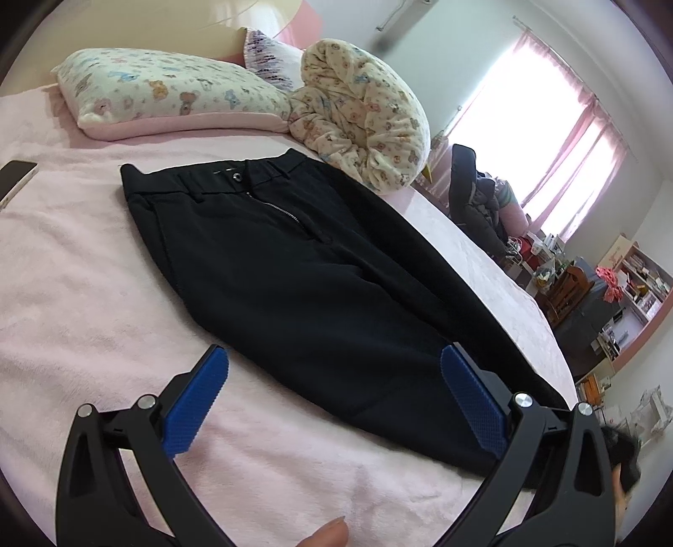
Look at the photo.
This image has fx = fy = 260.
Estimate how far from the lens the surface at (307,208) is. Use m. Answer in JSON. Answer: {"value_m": 0.369}
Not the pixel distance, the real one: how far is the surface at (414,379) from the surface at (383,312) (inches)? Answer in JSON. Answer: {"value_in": 3.5}
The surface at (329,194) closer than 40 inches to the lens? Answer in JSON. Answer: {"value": true}
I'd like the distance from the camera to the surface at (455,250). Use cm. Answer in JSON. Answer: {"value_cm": 82.5}
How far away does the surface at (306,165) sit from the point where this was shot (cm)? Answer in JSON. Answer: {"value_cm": 51.0}
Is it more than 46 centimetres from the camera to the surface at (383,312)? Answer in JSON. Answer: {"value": false}
